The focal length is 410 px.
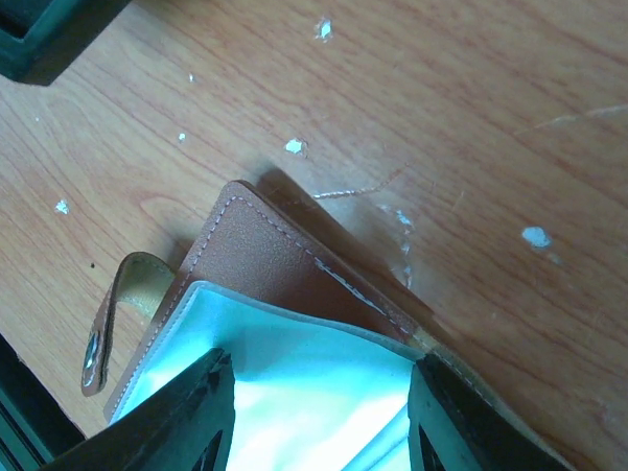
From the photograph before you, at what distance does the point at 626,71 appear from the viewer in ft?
0.219

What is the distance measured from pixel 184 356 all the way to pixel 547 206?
9.7 cm

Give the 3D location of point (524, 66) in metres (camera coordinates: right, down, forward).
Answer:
(0.039, -0.031, 0.074)

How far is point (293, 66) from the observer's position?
9.7cm

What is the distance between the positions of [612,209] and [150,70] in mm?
120

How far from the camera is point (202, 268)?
0.395 feet

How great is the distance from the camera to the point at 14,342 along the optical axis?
0.663 feet

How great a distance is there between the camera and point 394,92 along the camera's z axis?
8.6 cm

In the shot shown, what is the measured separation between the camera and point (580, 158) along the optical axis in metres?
0.073

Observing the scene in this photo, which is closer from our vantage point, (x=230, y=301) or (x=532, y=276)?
(x=532, y=276)

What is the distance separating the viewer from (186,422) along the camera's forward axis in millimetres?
65

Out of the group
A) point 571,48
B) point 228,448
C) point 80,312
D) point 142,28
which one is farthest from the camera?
point 80,312

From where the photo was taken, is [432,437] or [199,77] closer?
[432,437]

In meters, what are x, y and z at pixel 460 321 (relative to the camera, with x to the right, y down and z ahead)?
(0.033, 0.019, 0.091)

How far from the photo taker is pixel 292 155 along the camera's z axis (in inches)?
4.03

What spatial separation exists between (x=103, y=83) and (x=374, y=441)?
0.133 m

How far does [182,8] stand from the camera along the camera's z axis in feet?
0.357

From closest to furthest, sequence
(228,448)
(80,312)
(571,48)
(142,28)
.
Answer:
(571,48) < (228,448) < (142,28) < (80,312)

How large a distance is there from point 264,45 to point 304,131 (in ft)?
0.077

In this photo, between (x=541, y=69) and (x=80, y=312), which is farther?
(x=80, y=312)

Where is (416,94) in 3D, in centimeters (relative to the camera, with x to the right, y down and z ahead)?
(2.1, -2.9, 8.4)
